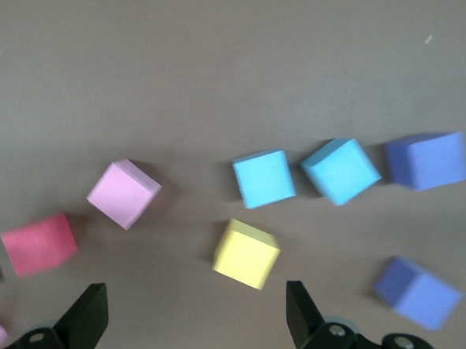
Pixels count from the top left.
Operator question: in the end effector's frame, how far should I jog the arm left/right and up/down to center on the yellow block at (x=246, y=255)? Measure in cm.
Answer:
In the gripper frame, pointing the fingers straight at the yellow block at (x=246, y=255) calls for a shift of 5.1 centimeters to the right and 6.8 centimeters down.
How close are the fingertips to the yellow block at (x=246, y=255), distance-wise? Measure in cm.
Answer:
The fingertips are 23.8 centimeters from the yellow block at (x=246, y=255).
